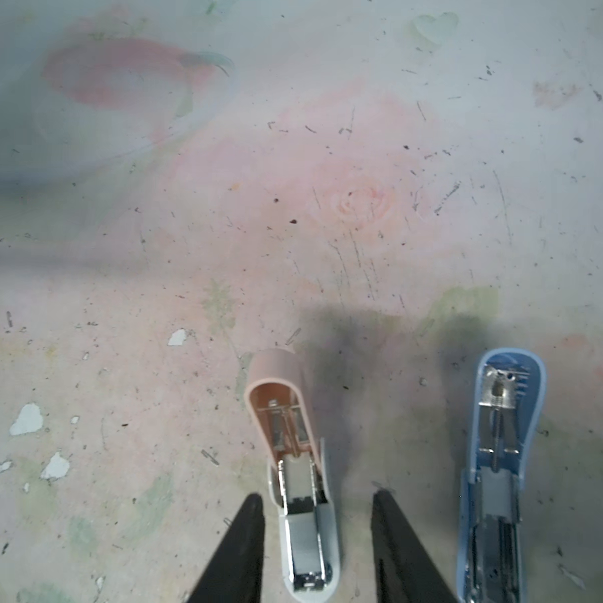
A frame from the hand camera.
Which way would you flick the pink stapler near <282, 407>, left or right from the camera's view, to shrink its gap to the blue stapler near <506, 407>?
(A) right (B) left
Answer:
A
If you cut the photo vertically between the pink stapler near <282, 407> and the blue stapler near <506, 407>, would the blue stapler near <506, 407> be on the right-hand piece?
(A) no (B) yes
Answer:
B
